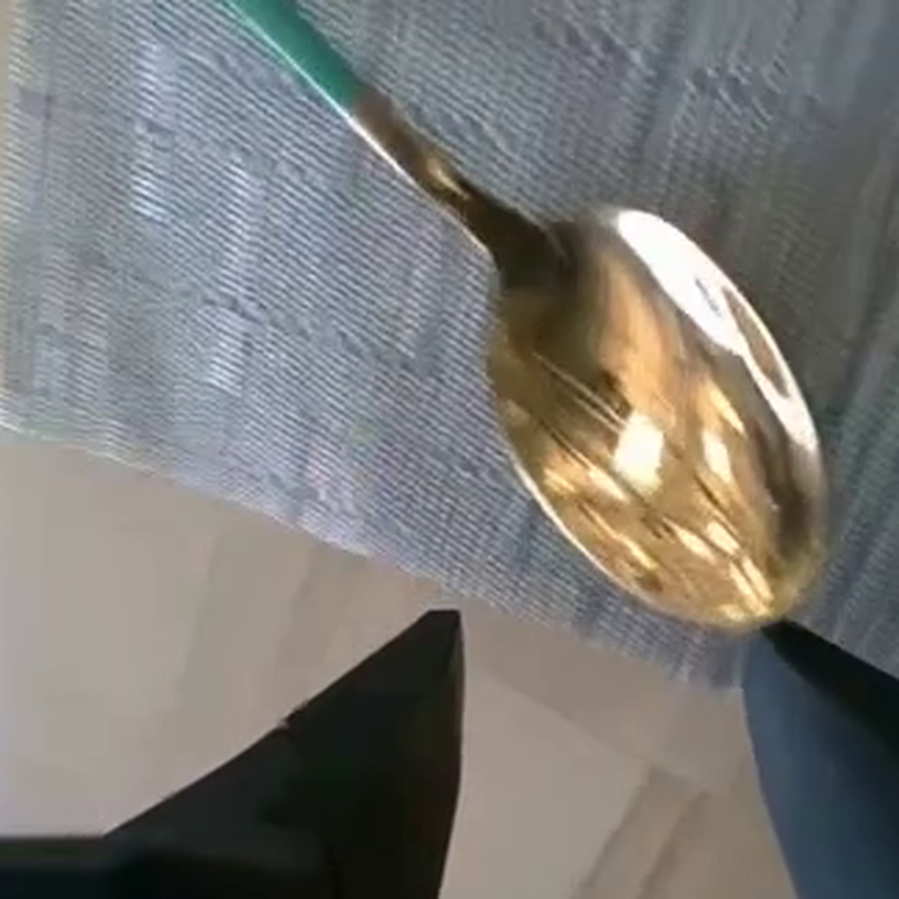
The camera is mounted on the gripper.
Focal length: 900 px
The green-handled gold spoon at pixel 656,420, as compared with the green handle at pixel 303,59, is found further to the right in the image.
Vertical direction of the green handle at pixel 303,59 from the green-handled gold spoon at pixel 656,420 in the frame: up
